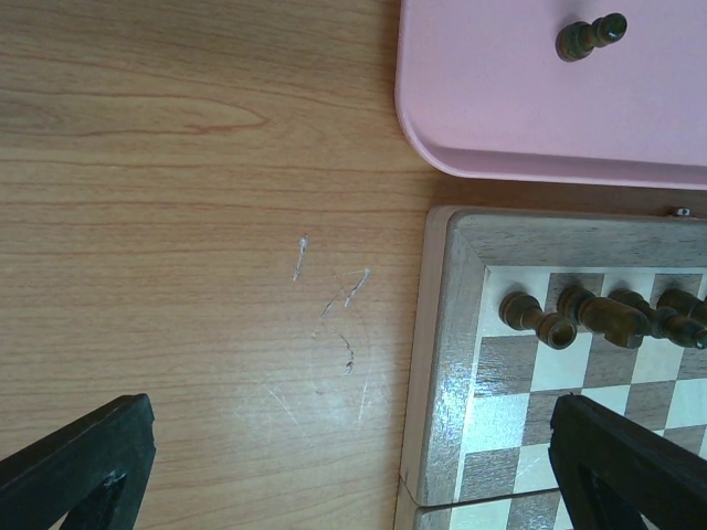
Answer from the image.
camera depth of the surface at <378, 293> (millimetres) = 203
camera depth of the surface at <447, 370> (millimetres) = 193
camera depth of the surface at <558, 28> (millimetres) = 191
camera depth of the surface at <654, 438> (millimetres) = 70
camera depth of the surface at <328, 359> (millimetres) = 205
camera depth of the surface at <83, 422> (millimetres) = 77
